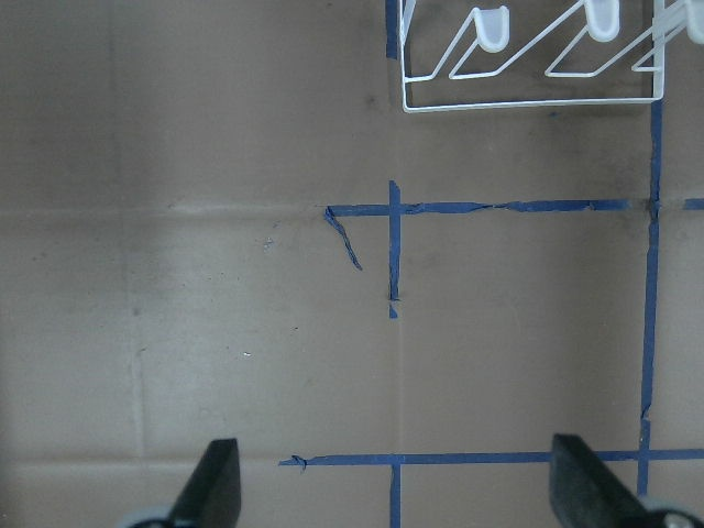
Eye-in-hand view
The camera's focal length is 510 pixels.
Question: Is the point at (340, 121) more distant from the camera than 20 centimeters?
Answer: Yes.

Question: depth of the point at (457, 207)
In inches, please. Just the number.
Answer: 18.6

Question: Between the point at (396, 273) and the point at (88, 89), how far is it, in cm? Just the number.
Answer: 32.8

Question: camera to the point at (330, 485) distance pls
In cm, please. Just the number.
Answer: 50.0

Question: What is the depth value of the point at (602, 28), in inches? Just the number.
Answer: 11.8

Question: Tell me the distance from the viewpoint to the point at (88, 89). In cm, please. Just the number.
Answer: 46.4

